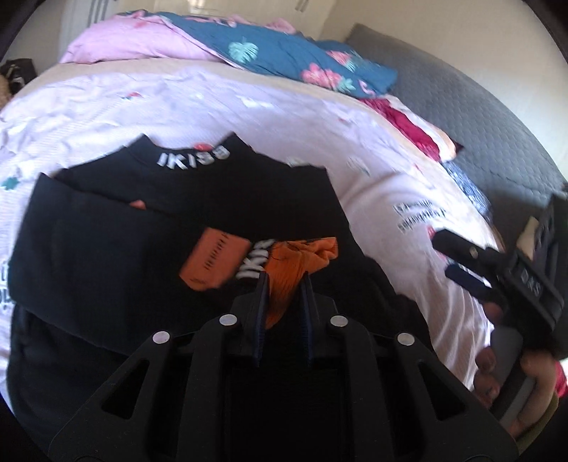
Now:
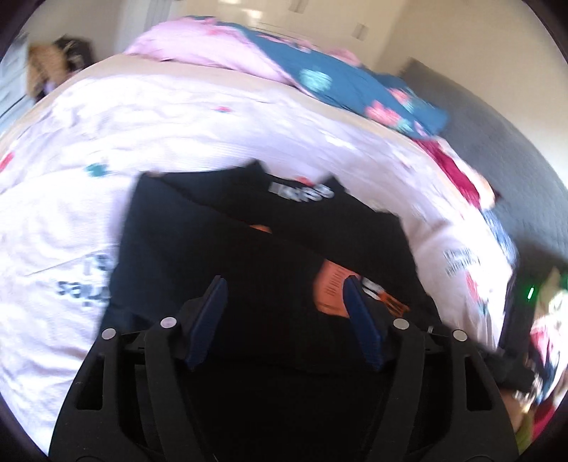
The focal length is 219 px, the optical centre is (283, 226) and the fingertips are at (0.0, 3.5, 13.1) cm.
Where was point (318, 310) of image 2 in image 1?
[190, 288]
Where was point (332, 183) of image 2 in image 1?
[231, 143]
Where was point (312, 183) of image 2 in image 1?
[210, 148]
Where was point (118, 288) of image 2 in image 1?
[14, 287]
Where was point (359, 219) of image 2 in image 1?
[268, 177]
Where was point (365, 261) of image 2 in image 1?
[275, 222]
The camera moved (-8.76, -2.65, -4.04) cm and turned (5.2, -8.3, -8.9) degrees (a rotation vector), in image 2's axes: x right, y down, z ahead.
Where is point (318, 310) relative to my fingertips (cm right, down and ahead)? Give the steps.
Match in image 1: (190, 288)
Lens distortion: too large to triangulate
Depth by eye ≈ 19.8 cm
Right of the camera ≈ 3.4 cm
Down from the camera ≈ 8.1 cm
From the fingertips = (right, down, depth) − fingertips = (3.4, 8.1, 19.8) − (0.0, 3.5, 13.1) = (3.4, 4.6, 6.7) cm
Is that point where the fingertips would close? no
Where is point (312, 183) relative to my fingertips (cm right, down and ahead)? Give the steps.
Match in image 1: (210, 148)
Lens distortion: too large to triangulate
Depth by eye ≈ 33.9 cm
Right of the camera = (x − centre x) × depth ÷ focal length = (312 − 283) × 33.9 ÷ 219 = 4.5 cm
Down from the camera = (y − centre y) × depth ÷ focal length = (183 − 226) × 33.9 ÷ 219 = -6.7 cm
From the fingertips = (right, down, depth) − fingertips = (4.5, -6.7, 33.9) − (0.0, 3.5, 13.1) = (4.5, -10.2, 20.8) cm
Is that point where the fingertips would close? no
